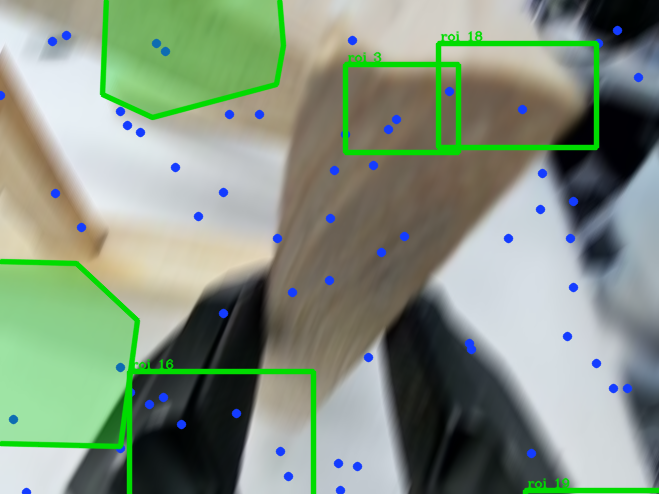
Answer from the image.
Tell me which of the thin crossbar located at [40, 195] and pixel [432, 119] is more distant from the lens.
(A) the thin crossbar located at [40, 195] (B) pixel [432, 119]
A
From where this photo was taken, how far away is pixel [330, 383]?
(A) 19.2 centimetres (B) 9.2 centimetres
B
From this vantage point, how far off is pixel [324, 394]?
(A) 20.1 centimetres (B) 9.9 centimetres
B
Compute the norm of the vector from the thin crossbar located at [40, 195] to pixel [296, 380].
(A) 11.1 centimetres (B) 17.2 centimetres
A
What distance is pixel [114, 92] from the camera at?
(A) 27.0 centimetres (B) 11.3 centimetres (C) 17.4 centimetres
A
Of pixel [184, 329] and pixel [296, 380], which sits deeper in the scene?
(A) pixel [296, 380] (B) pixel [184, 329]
A
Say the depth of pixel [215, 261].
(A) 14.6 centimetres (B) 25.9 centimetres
A
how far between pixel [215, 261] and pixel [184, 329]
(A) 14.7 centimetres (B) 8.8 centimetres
B
